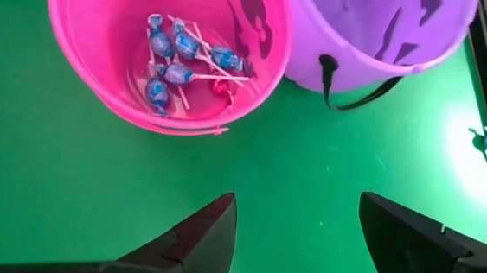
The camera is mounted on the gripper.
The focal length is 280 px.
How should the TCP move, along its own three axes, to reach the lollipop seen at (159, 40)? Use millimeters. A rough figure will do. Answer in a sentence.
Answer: Go 119 millimeters left, 67 millimeters up and 187 millimeters forward.
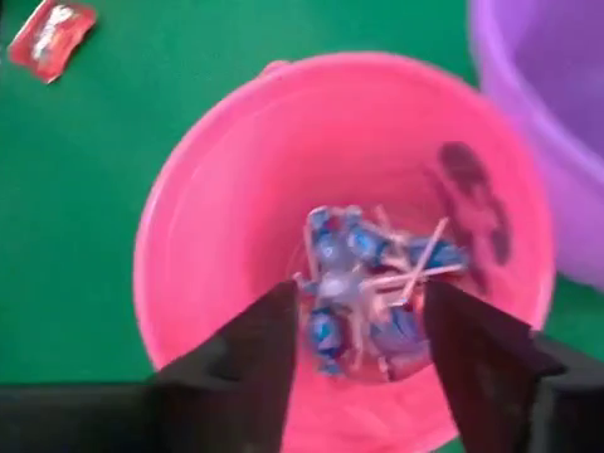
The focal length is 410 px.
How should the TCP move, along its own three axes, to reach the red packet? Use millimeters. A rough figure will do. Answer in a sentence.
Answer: Go 277 millimeters left, 92 millimeters up and 331 millimeters forward.
